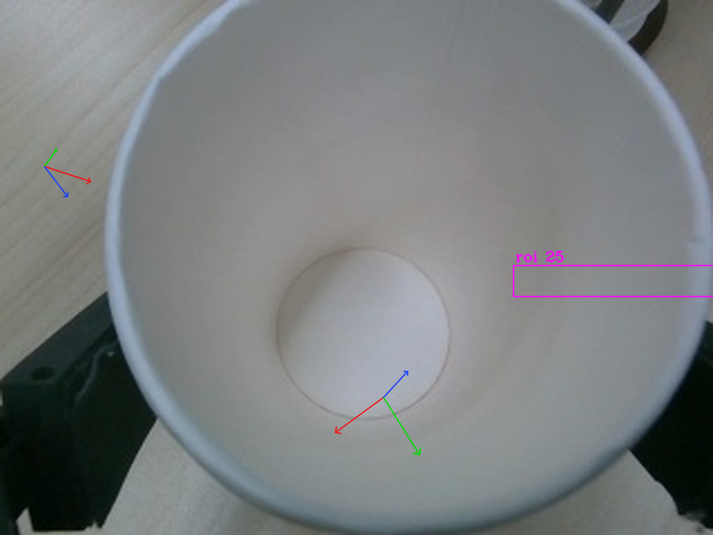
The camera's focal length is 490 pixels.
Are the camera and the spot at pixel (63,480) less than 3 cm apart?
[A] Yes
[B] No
B
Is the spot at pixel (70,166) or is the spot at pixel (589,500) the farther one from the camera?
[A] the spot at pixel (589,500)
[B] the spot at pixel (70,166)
B
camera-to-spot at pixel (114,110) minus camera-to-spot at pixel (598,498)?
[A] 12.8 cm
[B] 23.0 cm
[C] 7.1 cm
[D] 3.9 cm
D
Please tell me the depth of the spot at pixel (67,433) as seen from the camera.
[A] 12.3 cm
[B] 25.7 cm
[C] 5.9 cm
C
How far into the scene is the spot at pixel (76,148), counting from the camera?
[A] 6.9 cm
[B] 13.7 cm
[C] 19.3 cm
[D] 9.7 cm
C
